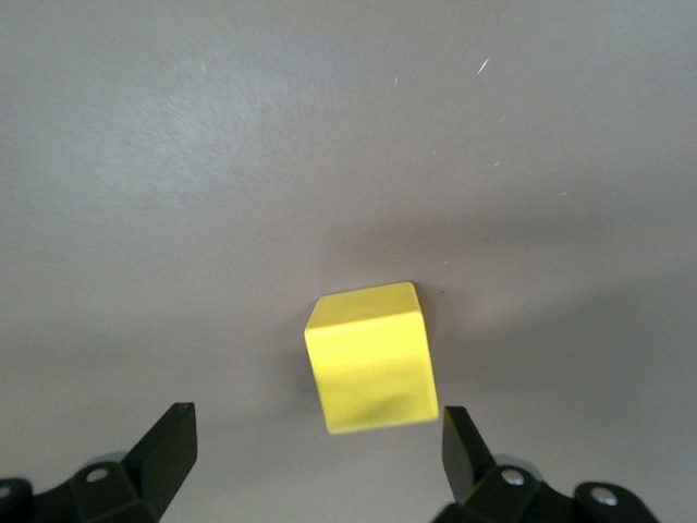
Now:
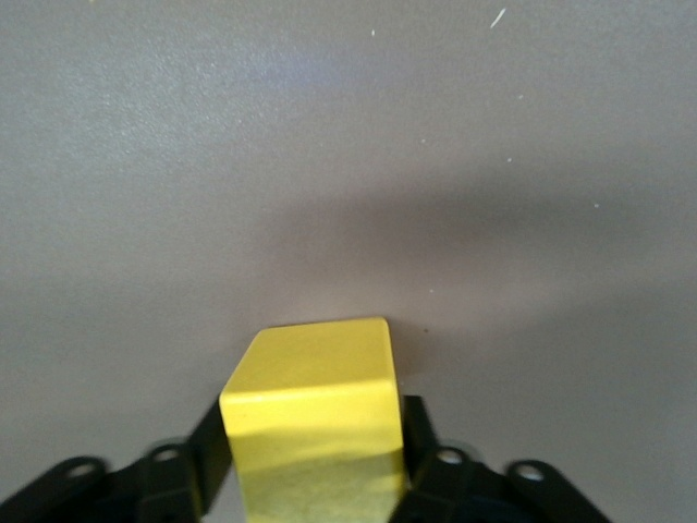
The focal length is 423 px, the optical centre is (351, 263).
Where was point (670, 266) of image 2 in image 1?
[622, 236]
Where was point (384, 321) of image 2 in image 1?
[411, 284]
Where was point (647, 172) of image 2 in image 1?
[598, 168]
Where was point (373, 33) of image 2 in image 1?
[395, 81]
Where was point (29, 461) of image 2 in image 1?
[150, 404]
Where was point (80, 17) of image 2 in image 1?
[195, 82]
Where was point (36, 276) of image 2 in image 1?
[158, 263]
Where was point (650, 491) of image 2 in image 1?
[623, 413]
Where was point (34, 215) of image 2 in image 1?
[158, 219]
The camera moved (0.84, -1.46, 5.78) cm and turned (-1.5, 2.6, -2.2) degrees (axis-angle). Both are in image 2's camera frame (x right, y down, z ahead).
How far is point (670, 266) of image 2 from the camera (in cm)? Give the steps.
Match in image 1: (622, 236)
Lens distortion: small
With the camera's turn undone = (622, 236) rotated by (1.5, -2.6, 2.2) degrees = (597, 236)
Parallax in x = 597 − 670 = -73 px
Pixels from centre = 597 − 351 = 246 px
Depth = (focal length × move right − pixels from centre × move ahead) ÷ parallax = (423 × 0.84 − 246 × 5.78) ÷ (-73) = (355.32 − 1421.88) ÷ (-73) = -1066.56 ÷ (-73) = 14.6 cm
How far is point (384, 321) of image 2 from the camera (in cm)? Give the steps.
Match in image 1: (411, 284)
Lens distortion: small
With the camera's turn undone = (411, 284) rotated by (1.5, -2.6, 2.2) degrees = (391, 275)
Parallax in y = 275 − 321 = -46 px
Pixels from centre = 275 − 263 = 12 px
Depth = (focal length × move down − pixels from centre × move ahead) ÷ parallax = (423 × (-1.46) − 12 × 5.78) ÷ (-46) = (-617.58 − 69.36) ÷ (-46) = -686.94 ÷ (-46) = 14.9 cm
